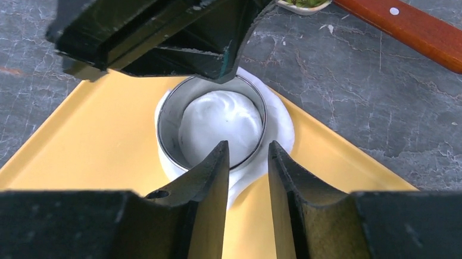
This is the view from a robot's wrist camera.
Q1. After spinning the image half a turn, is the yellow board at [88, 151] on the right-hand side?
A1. yes

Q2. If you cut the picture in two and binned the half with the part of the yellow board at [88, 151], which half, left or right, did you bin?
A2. left

